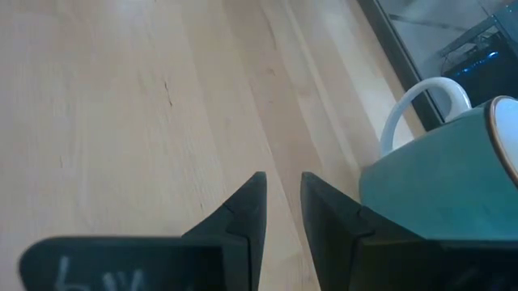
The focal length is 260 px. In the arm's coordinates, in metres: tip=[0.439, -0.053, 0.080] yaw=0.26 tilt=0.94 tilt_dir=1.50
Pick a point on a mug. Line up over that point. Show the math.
Mug: at (439, 184)
Where the gripper would land: (220, 229)
Gap right in the image: about 0.133 m
Gap up in the image: about 0.027 m
Image right, in the arm's axes = (cos(yaw), sin(yaw)) = (cos(0.26), sin(0.26)) = (0.966, 0.257)
Image up, in the arm's axes = (-sin(yaw), cos(yaw)) = (-0.257, 0.966)
Move = gap right * image right + gap up * image up = 0.133 * (0.966, 0.257) + 0.027 * (-0.257, 0.966) = (0.122, 0.060) m
Target = tip + move = (0.439, -0.053) + (0.122, 0.060) = (0.561, 0.007) m
Distance to move = sqrt(0.122^2 + 0.060^2) = 0.136 m
Lined up before moving (within 0.02 m)? 0.136 >= 0.02, so no
